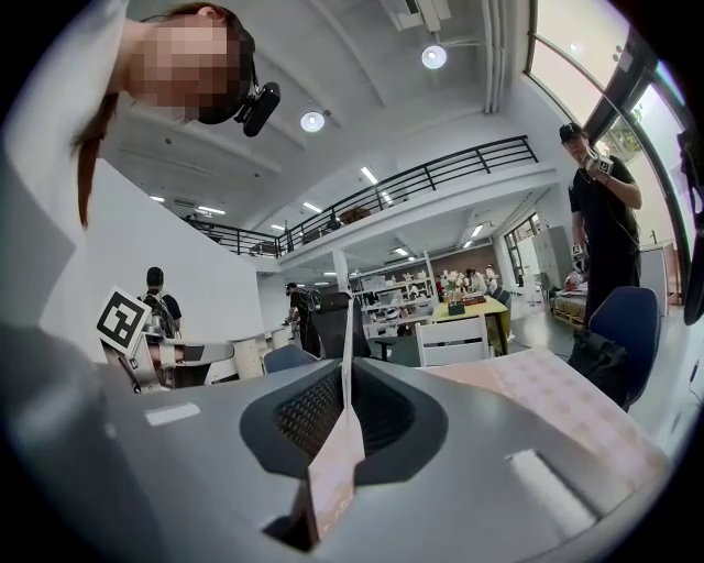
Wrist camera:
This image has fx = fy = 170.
The distance between the lens and the spot at pixel (207, 302) is 2.21 metres.
The range from the camera to the spot at pixel (444, 164) is 3.08 metres.
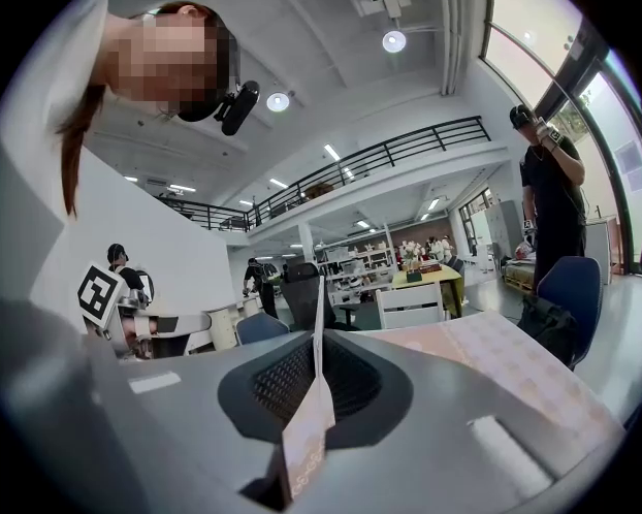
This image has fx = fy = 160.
The distance between the lens and the spot at pixel (274, 322) is 1.13 metres.
The range from the camera to the spot at pixel (190, 263) is 2.35 metres.
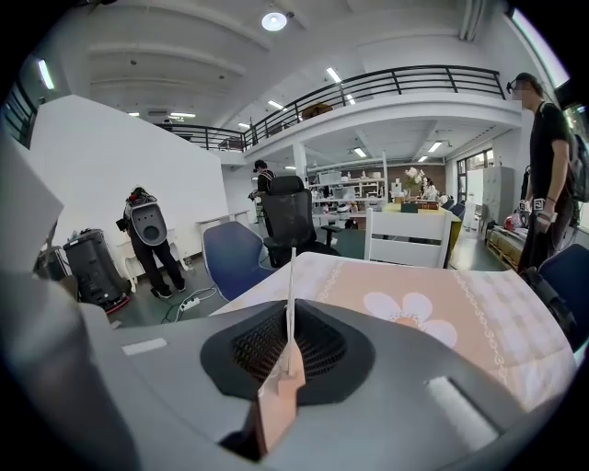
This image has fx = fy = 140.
The distance between the lens and the spot at pixel (221, 230) is 0.86 metres.
The range from the camera to the spot at pixel (174, 179) is 2.05 metres.
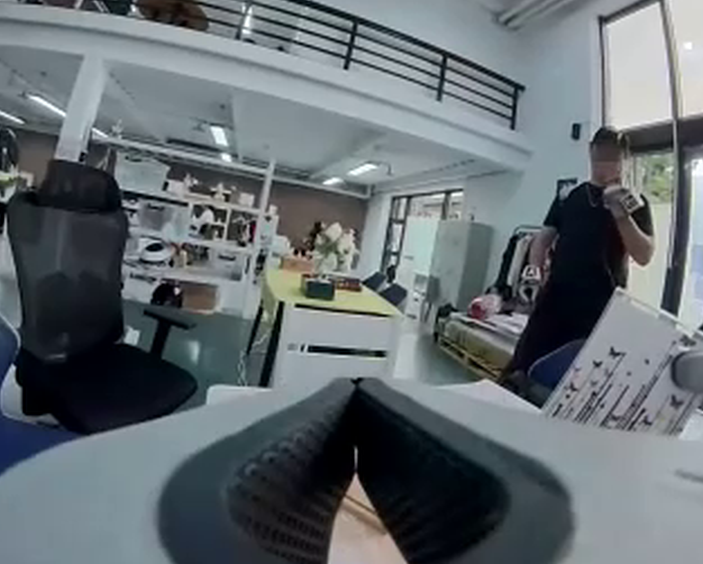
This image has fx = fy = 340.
The distance between the lens and the spot at pixel (284, 326) is 0.96 metres.
The range from the camera to the card located at (630, 367) is 0.20 metres.
